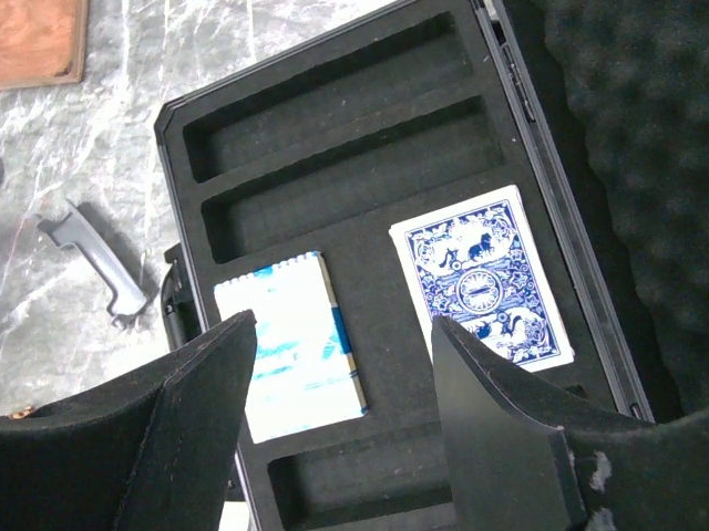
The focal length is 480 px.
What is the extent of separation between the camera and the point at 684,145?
0.202m

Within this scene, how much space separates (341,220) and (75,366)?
0.817 feet

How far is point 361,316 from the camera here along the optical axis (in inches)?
10.14

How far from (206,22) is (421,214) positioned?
23.8 centimetres

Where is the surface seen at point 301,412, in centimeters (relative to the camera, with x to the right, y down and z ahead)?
(-2.8, 7.8, 25.7)

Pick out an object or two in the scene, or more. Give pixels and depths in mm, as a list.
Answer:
- blue-and-white deck (482, 277): 238 mm

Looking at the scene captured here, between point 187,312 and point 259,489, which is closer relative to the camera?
point 259,489

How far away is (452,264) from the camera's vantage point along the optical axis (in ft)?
0.795

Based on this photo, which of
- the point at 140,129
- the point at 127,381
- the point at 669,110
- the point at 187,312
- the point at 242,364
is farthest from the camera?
the point at 140,129

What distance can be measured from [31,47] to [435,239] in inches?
14.60

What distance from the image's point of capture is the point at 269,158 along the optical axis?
0.916 ft

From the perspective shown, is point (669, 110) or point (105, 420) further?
point (669, 110)

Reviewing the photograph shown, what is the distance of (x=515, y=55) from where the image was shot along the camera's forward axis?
24.2 cm

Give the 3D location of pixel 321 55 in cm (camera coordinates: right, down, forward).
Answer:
(-1.9, -12.1, 27.7)

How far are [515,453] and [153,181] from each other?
355mm

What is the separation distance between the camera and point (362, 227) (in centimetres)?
26.1

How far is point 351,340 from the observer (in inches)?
10.16

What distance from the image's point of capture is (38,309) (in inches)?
15.19
